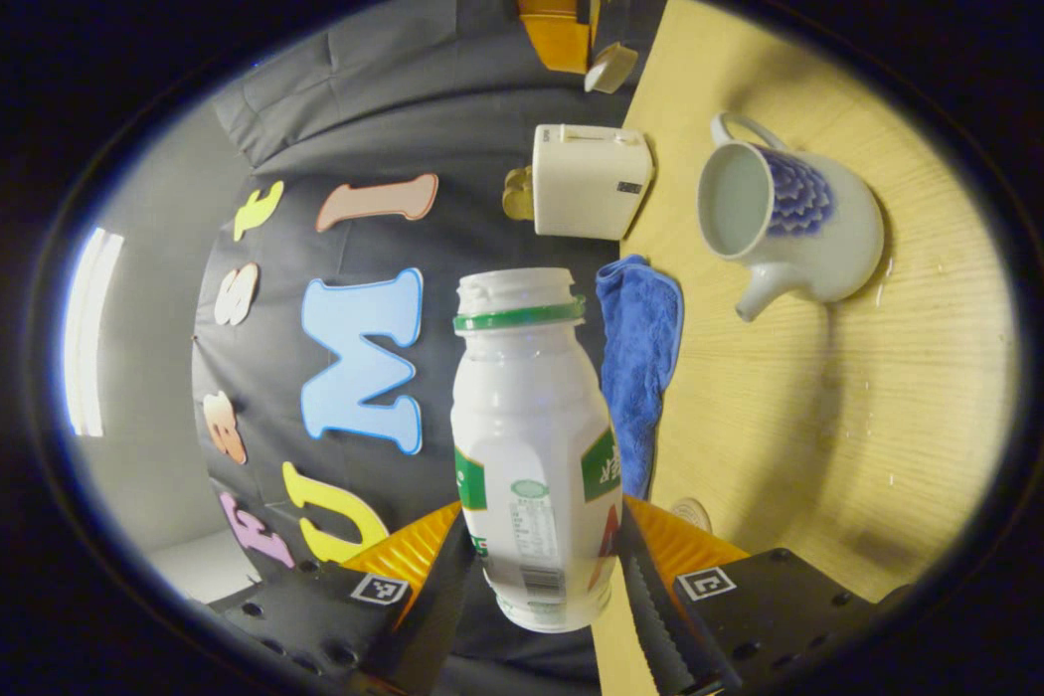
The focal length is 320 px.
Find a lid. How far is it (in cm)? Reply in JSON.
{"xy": [519, 296], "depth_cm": 8.2}
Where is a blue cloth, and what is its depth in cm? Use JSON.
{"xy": [642, 304], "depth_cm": 38.3}
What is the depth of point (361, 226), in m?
0.567
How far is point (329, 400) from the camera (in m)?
0.592
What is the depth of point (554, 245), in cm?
55.4
